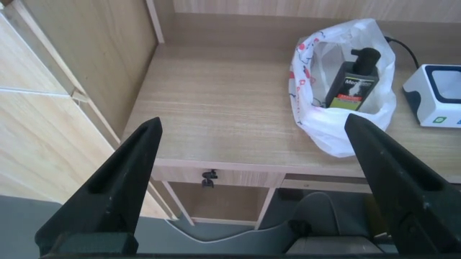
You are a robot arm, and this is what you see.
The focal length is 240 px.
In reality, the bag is 200 mm wide.
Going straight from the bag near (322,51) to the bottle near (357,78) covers 182 mm.
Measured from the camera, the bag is 555 mm away.
